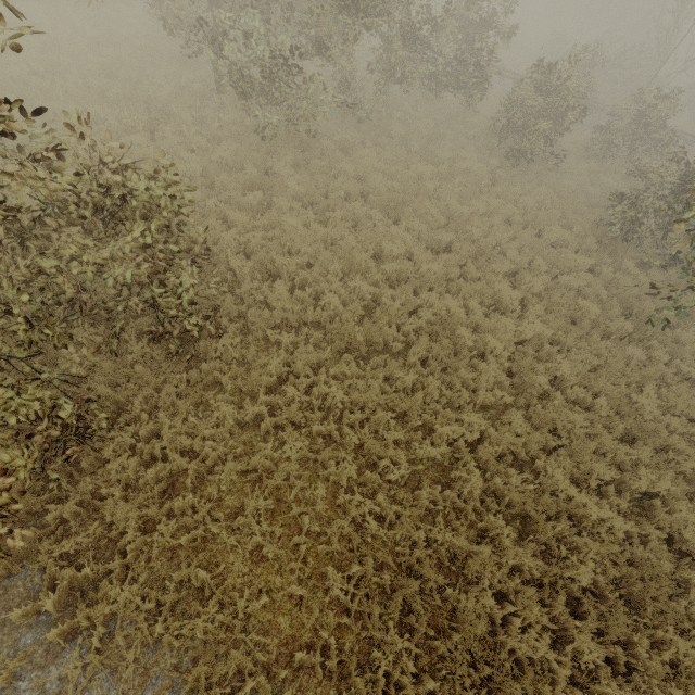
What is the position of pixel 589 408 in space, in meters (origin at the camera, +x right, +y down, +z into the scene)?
(5.58, 1.42, 8.03)

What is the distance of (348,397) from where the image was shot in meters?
6.83

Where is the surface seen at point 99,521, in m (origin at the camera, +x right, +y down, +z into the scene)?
(-3.56, 2.50, 4.99)

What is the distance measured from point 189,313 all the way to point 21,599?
13.7ft

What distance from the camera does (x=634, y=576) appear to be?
558cm

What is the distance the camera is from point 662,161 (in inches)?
441

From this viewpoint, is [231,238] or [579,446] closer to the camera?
[579,446]

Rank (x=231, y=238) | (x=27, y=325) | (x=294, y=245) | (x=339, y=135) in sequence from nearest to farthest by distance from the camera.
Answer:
1. (x=27, y=325)
2. (x=231, y=238)
3. (x=294, y=245)
4. (x=339, y=135)

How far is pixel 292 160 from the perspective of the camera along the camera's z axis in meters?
11.6

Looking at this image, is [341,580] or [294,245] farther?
[294,245]

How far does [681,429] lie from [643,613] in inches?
175

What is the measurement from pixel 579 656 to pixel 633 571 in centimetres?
165

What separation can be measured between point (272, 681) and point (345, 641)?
100 cm

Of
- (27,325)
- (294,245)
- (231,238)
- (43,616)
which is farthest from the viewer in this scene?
(294,245)

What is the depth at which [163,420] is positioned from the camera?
554 cm

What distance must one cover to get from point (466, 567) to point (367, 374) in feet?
12.0

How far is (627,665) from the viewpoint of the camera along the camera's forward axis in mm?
5164

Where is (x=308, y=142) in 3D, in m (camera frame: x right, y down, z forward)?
(-1.38, -7.31, 12.41)

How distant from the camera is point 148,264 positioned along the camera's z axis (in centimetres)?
500

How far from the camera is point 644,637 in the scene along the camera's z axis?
16.9ft

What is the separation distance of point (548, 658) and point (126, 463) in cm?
659

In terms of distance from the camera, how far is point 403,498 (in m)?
6.01

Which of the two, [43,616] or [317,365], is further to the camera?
[317,365]
